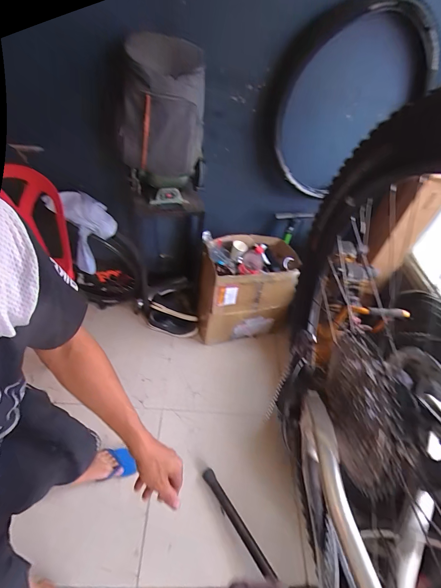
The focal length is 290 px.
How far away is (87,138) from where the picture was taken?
1384mm

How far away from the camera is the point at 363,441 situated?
34.6 cm

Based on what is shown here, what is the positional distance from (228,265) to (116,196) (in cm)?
68.0

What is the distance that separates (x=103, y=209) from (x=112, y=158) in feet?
0.818

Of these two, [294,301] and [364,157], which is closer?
[364,157]

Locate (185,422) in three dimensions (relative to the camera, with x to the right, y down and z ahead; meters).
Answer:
(-0.159, 0.579, 1.326)

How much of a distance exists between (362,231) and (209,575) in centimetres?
122.1

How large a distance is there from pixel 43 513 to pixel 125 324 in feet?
2.736

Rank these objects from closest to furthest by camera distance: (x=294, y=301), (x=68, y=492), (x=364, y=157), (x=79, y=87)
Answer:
(x=364, y=157) < (x=68, y=492) < (x=79, y=87) < (x=294, y=301)

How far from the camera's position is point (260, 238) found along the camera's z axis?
147.9 cm

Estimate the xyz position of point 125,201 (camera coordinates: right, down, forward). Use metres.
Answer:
(-0.480, -0.470, 1.488)

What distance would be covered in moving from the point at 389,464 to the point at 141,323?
144.6 centimetres

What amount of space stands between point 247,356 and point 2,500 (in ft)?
3.895

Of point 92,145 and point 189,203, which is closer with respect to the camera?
point 189,203

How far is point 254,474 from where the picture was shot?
1.247 m

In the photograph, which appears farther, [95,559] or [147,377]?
[147,377]

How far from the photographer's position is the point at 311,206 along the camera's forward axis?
4.395 ft

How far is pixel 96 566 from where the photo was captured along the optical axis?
995 mm

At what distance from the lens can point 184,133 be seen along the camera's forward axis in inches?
39.63

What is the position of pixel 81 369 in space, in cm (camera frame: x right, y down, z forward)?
(-22.1, 12.0, 46.7)

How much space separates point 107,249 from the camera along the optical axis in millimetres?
1414

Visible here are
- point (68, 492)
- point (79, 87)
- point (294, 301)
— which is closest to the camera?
point (68, 492)

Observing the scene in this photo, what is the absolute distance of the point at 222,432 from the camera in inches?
51.96
